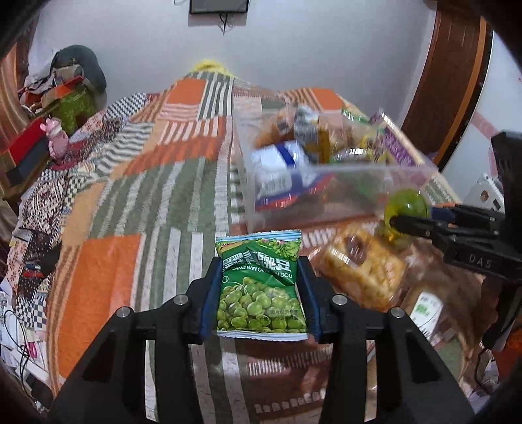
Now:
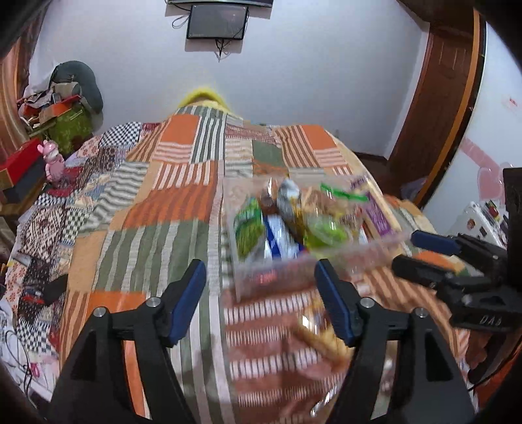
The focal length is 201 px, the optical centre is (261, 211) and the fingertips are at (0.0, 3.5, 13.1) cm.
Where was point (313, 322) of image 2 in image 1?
[345, 252]
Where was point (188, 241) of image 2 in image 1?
[193, 177]
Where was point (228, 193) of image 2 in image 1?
[239, 126]
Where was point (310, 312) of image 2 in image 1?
[340, 240]
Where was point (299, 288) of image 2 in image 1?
[323, 223]
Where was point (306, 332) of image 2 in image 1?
[337, 265]
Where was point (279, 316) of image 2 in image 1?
[300, 248]
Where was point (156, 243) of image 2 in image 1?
[157, 182]
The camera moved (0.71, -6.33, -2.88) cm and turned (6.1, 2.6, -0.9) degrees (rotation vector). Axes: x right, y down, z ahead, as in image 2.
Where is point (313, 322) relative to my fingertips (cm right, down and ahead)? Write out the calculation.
In image 1: (345, 252)
Lens distortion: too large to triangulate
Depth by eye ~ 17.5 cm
Right of the camera ~ 5.2 cm
Down from the camera ~ 11.2 cm
Offset = (right, down, depth) - fingertips = (5.2, 11.2, 17.5) - (0.0, 3.5, 13.1) = (5.2, 7.7, 4.4) cm
Between the fingers? no
